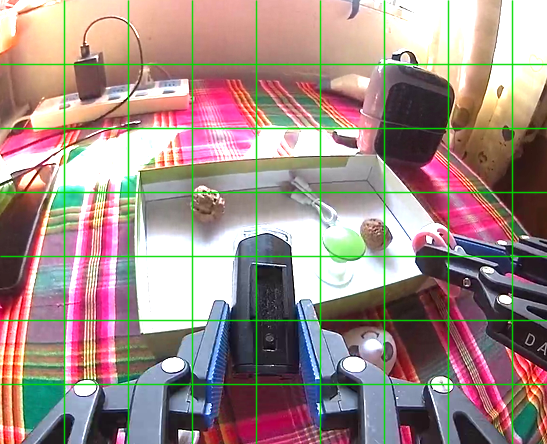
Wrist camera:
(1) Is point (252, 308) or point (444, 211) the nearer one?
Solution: Point (252, 308).
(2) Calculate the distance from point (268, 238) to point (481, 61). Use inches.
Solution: 21.5 in.
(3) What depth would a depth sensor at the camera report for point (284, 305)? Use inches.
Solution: 4.3 in.
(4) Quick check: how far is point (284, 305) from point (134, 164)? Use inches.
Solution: 9.9 in.
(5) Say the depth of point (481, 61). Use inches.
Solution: 14.7 in.
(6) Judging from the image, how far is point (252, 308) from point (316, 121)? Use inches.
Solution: 14.7 in.
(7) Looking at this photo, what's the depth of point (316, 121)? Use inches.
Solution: 16.7 in.
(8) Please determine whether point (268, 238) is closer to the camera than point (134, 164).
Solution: Yes.
